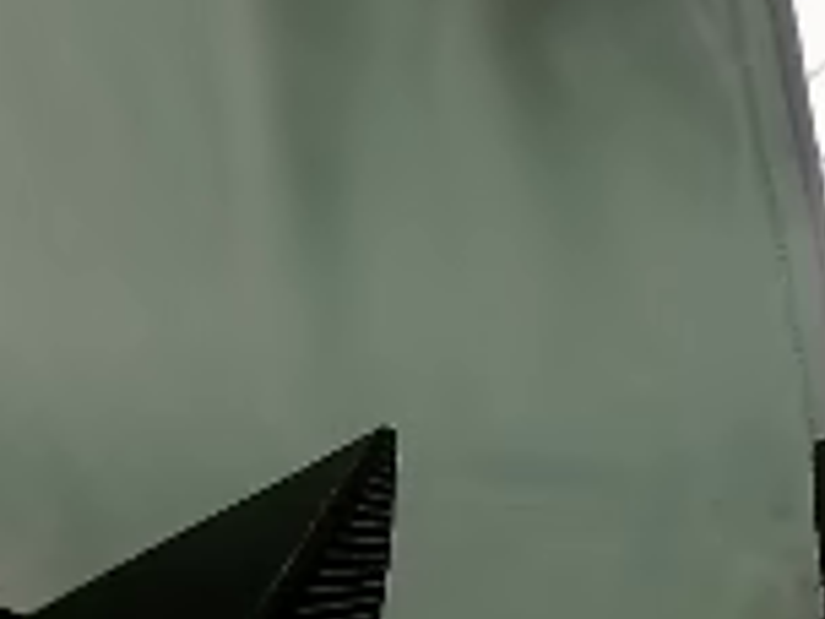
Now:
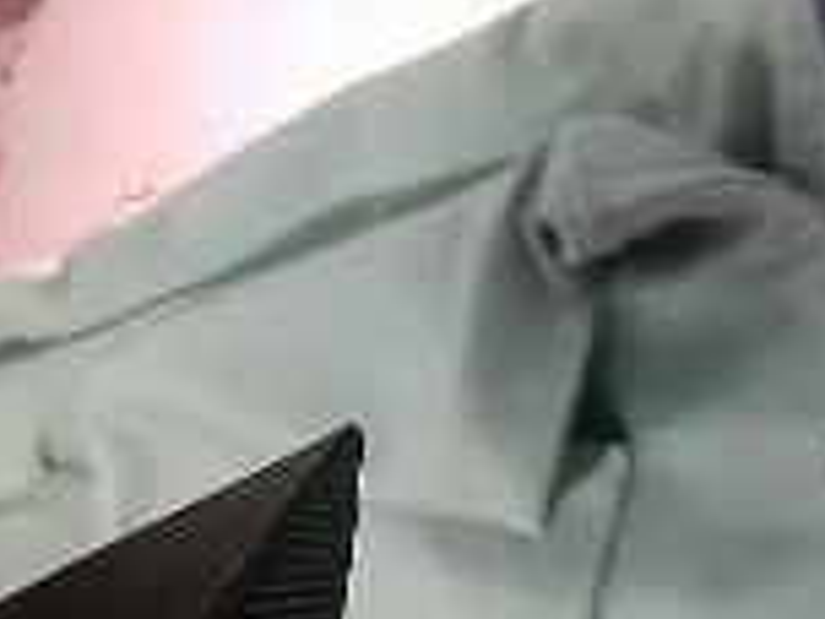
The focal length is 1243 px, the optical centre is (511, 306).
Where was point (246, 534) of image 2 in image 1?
on the gripper
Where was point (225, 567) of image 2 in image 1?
on the gripper
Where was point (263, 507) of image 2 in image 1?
on the gripper
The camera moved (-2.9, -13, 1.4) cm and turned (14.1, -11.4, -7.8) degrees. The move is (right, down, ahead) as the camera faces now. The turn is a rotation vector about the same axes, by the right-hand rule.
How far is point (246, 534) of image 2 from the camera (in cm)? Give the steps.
Same point in image 1: it moves with the camera, so can't triangulate
Depth by eye ~ 13.4 cm
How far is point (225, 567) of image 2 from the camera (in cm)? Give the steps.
Same point in image 1: it moves with the camera, so can't triangulate
Depth by eye ~ 12.6 cm
